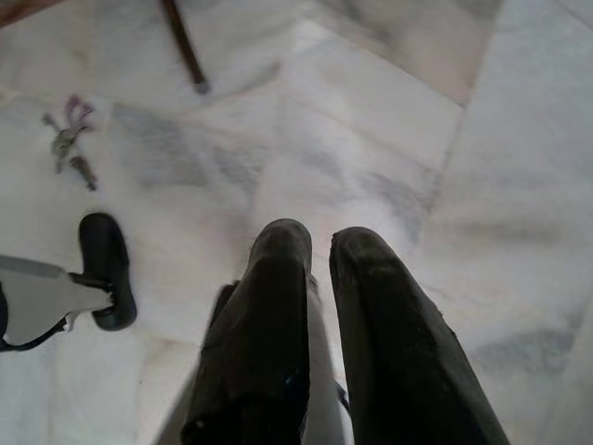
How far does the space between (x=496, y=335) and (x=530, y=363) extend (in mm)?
79

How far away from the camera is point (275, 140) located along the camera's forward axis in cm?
61.8

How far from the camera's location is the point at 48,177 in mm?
613

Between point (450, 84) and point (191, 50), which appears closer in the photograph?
point (191, 50)

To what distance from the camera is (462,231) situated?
2.095ft

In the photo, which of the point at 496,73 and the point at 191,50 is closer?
the point at 191,50

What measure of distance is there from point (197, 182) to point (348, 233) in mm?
562

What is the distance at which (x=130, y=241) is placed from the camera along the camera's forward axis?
2.069 feet

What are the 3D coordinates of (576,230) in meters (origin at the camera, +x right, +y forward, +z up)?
(0.475, 0.641, -0.014)

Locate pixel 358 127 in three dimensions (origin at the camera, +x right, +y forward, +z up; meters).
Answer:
(0.100, 0.620, 0.155)

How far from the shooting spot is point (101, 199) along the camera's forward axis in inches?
24.41

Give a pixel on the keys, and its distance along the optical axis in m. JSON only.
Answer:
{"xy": [68, 142], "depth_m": 0.609}

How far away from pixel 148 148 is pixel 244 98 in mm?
177

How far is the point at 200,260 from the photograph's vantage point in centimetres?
63.5

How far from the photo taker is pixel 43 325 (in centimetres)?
42.3

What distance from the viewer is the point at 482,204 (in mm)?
635

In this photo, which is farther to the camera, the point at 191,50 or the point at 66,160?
the point at 66,160

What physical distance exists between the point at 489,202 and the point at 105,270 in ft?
2.102
